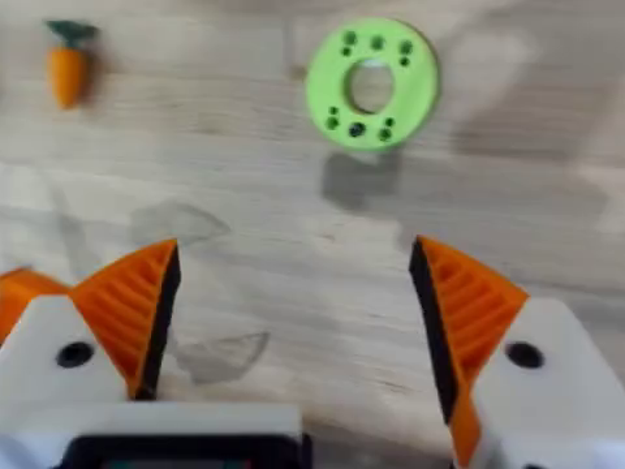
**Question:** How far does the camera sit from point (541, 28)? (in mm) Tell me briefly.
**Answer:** Seen from the camera, point (541, 28) lies at a depth of 305 mm.

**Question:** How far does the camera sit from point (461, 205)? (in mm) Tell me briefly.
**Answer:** Seen from the camera, point (461, 205) lies at a depth of 351 mm.

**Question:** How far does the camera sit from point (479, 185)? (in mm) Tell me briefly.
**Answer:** Seen from the camera, point (479, 185) lies at a depth of 343 mm.

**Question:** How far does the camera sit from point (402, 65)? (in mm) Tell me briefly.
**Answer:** Seen from the camera, point (402, 65) lies at a depth of 321 mm.

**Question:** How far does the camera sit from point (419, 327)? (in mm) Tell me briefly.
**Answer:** Seen from the camera, point (419, 327) lies at a depth of 389 mm.

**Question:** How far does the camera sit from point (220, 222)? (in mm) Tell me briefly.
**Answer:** Seen from the camera, point (220, 222) lies at a depth of 415 mm.

